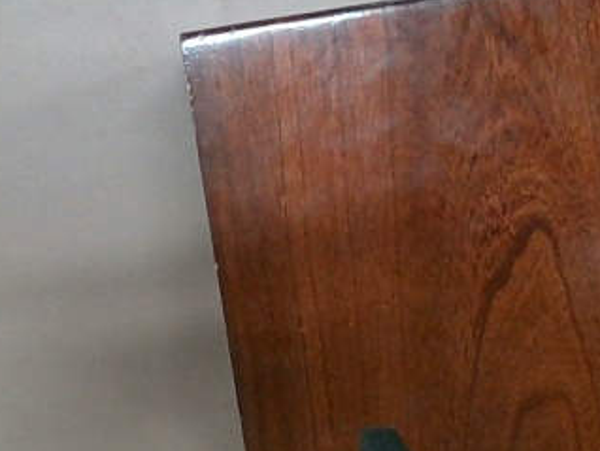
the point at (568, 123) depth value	14.4 inches
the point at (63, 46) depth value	20.4 inches
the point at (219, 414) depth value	23.2 inches
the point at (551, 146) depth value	14.4 inches
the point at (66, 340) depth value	22.0 inches
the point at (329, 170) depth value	13.9 inches
